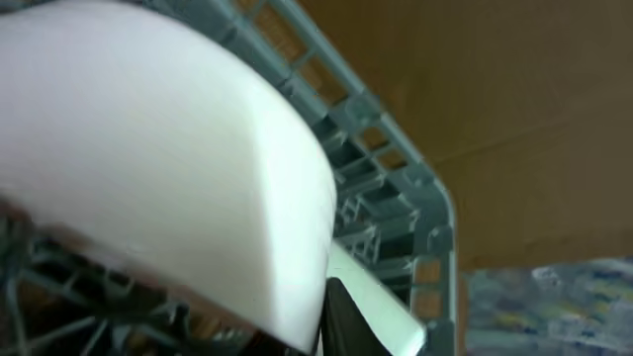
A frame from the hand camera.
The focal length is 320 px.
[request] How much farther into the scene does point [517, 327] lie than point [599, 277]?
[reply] Roughly 4.8 inches
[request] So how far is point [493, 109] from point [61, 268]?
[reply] Roughly 16.1 inches
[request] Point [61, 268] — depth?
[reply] Roughly 6.5 inches
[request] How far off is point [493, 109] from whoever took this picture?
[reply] Roughly 14.3 inches
